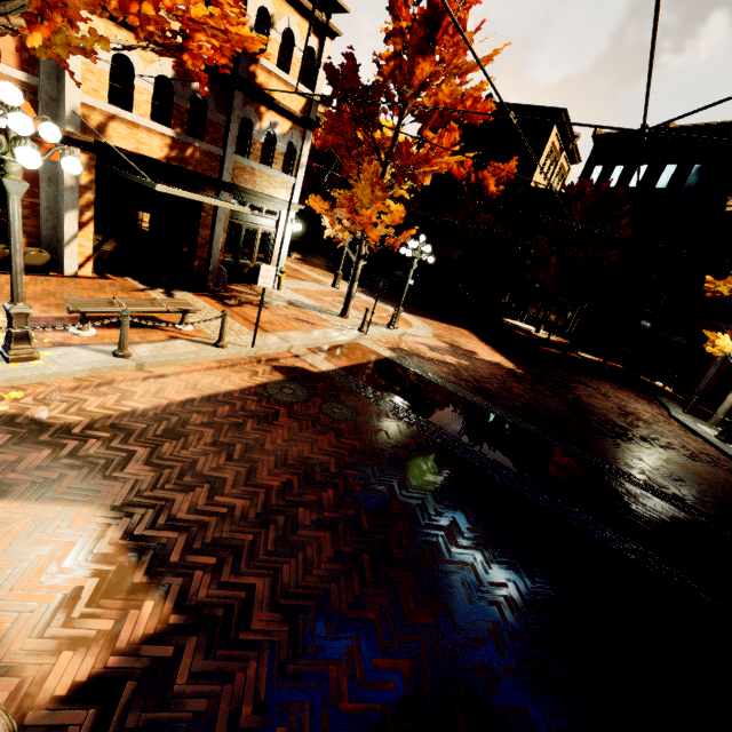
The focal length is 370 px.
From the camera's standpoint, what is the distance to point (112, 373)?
249 inches

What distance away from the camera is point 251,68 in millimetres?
10977

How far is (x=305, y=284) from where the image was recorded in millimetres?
17922

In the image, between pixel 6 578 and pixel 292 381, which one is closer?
pixel 6 578

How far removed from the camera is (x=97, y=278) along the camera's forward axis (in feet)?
33.1

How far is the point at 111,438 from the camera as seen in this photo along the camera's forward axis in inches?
194

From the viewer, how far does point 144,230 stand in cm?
1953

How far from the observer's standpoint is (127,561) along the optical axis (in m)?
3.52

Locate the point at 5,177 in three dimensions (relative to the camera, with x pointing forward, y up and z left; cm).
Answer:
(470, 242, 464)

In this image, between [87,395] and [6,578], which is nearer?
[6,578]

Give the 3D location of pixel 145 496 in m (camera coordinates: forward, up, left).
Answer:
(4.24, -1.52, 2.55)

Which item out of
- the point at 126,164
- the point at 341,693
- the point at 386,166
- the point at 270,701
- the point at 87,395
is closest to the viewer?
the point at 270,701

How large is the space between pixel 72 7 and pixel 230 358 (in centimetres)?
565

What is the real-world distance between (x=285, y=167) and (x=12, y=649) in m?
14.4

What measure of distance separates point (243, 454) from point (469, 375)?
8.83m

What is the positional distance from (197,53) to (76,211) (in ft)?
17.5

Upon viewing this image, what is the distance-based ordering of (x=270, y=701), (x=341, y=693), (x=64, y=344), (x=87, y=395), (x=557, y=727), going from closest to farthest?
(x=270, y=701) → (x=341, y=693) → (x=557, y=727) → (x=87, y=395) → (x=64, y=344)

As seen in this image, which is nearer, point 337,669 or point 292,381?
point 337,669

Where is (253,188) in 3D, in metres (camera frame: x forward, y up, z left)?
(12.72, 6.18, 3.91)

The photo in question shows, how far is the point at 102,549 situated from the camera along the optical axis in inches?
140

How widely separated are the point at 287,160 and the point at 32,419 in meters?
12.1

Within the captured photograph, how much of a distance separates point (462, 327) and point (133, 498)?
18.7 m

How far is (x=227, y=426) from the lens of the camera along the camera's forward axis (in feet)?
19.4
